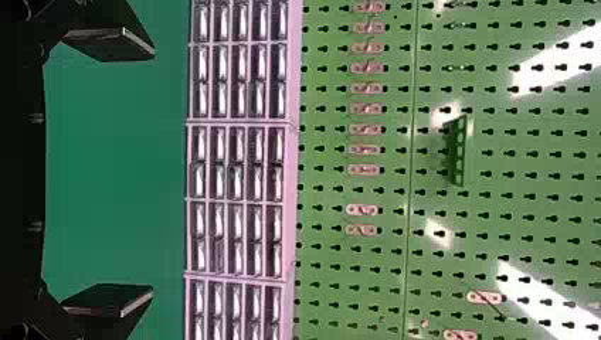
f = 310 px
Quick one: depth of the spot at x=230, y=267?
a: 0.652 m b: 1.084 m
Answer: a
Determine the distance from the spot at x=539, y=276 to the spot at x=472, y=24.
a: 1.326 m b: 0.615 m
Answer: b
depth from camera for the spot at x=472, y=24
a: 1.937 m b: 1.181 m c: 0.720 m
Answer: c
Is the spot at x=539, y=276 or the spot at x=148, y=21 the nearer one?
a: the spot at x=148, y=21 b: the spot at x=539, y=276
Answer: a
